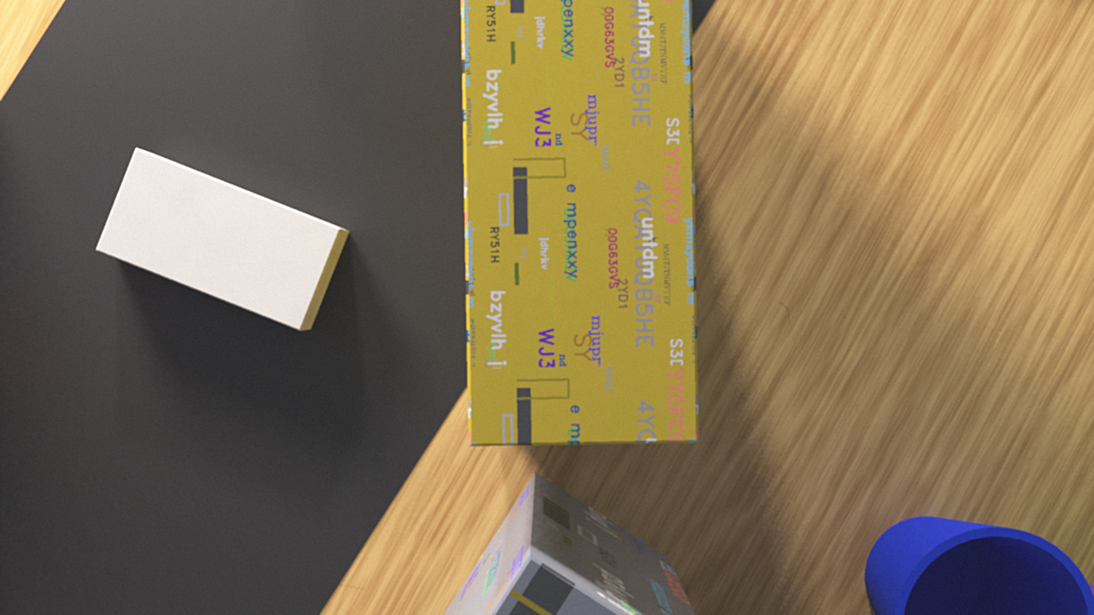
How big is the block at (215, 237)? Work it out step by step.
Real size ~ 8.3 cm
Opposite edges: (116, 199), (328, 282)
Size in pixels = sqrt((328 - 116)**2 + (282 - 199)**2) = 228 px
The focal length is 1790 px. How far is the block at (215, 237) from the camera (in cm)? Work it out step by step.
Distance = focal length * real size / size in pixels = 1790 * 8.3 / 228 = 65.2 cm
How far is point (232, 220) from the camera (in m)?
0.66
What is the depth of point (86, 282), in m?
0.69
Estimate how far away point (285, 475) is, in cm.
68.6
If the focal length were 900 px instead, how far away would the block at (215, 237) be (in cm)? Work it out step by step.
Distance = focal length * real size / size in pixels = 900 * 8.3 / 228 = 32.8 cm
